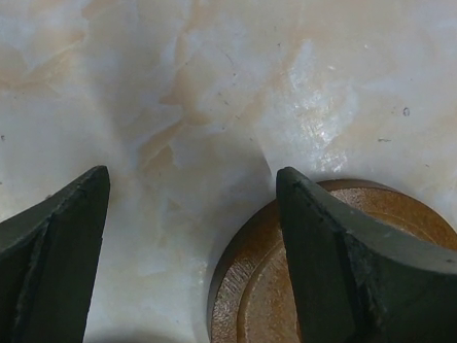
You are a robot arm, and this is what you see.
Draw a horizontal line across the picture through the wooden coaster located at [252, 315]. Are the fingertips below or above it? above
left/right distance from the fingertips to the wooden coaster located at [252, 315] right: 0.023 m
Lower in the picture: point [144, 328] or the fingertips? point [144, 328]
